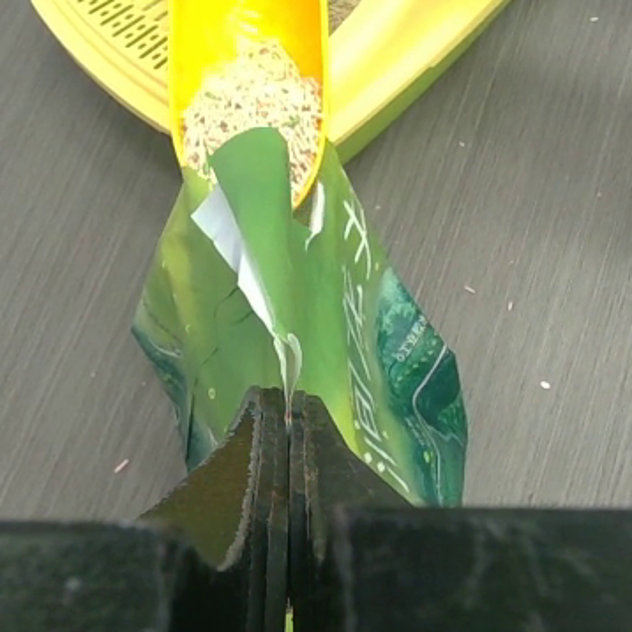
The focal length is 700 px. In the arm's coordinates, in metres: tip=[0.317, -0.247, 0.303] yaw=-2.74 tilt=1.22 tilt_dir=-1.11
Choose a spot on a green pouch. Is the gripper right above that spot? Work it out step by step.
Green pouch: at (262, 299)
Spot straight below the gripper: (375, 506)
Gap right in the image ≈ -0.006 m
Gap up in the image ≈ 0.027 m
Image right, in the arm's axes = (cos(yaw), sin(yaw)) = (cos(-2.74), sin(-2.74)) = (-0.920, -0.391)
Image up, in the arm's axes = (-sin(yaw), cos(yaw)) = (0.391, -0.920)
Move = gap right × image right + gap up × image up = -0.006 × (-0.920, -0.391) + 0.027 × (0.391, -0.920) = (0.016, -0.022) m
Goal = tip + move = (0.317, -0.247) + (0.016, -0.022) = (0.333, -0.269) m
Length of the move = √(0.016² + (-0.022)²) = 0.027 m
Lined up (within 0.02 m)? 0.027 ≥ 0.02, so no
